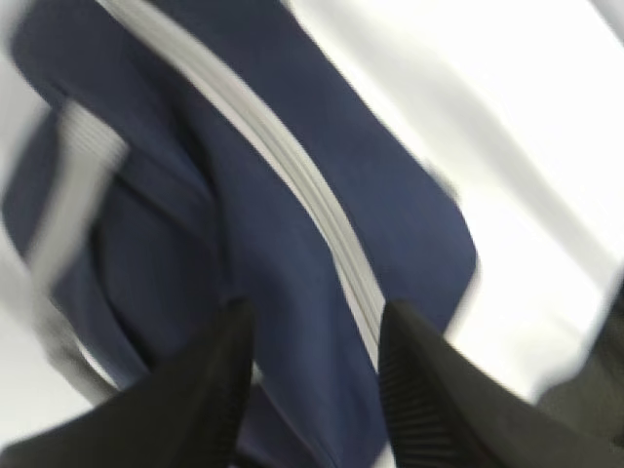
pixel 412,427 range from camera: 9.1 centimetres
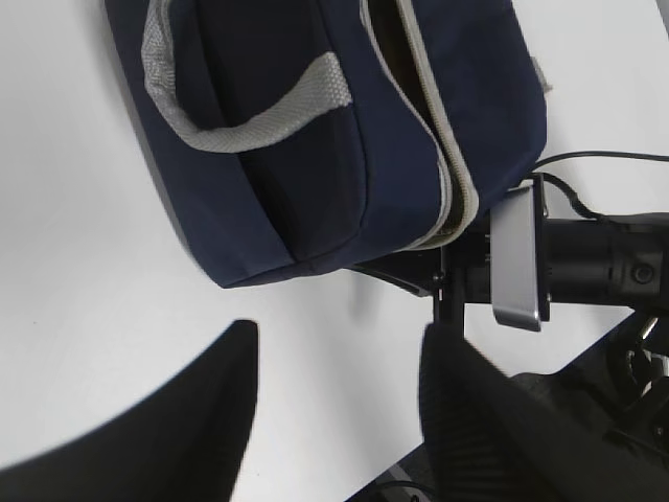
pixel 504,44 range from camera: 22.8 centimetres
